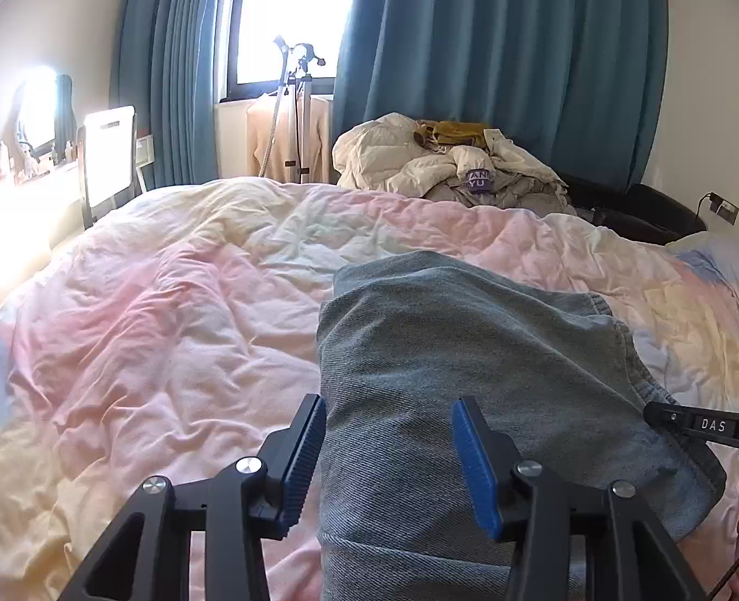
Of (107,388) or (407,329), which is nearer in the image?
(407,329)

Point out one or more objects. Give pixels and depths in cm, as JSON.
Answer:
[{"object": "pastel duvet", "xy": [170, 328], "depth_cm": 29.5}]

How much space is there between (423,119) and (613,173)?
114.0 centimetres

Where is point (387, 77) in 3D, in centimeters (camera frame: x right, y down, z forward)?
(6.9, -102.9, 128.7)

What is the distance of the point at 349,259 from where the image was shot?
46.7 cm

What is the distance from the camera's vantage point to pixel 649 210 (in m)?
1.257

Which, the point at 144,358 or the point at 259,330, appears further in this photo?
the point at 259,330

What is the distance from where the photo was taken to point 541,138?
137.8cm

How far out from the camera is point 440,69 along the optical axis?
1.257 m

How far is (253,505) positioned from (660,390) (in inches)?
12.19

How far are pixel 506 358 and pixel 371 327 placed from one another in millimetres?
83

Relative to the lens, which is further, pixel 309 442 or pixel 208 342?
pixel 208 342

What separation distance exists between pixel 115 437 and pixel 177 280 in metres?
0.211

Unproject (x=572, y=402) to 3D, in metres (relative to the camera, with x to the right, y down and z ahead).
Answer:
(0.129, 0.064, 0.177)

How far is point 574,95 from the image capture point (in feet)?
3.978

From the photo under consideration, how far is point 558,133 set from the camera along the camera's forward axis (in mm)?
1340

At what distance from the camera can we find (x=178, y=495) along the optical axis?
0.217 feet

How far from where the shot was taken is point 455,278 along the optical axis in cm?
22.4
